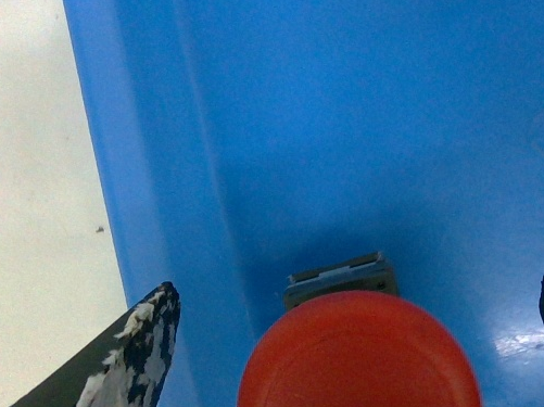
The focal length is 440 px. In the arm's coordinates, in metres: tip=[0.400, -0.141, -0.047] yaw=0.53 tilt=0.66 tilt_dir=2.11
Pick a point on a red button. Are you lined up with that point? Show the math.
Red button: pixel (361, 372)
Going straight down, the gripper lands at: (364, 296)
Error right in the image ≈ -0.002 m
Error up in the image ≈ -0.010 m
Image right, in the arm's axes = (cos(yaw), sin(yaw)) = (cos(0.53), sin(0.53)) = (0.863, 0.506)
Image up, in the arm's axes = (-sin(yaw), cos(yaw)) = (-0.506, 0.863)
Move = error right × image right + error up × image up = -0.002 × (0.863, 0.506) + (-0.010) × (-0.506, 0.863) = (0.003, -0.010) m
Target = tip + move = (0.400, -0.141) + (0.003, -0.010) = (0.403, -0.151) m
Distance to move = √(0.003² + (-0.010)²) = 0.010 m
Lined up (within 0.02 m)? 0.010 < 0.02, so yes
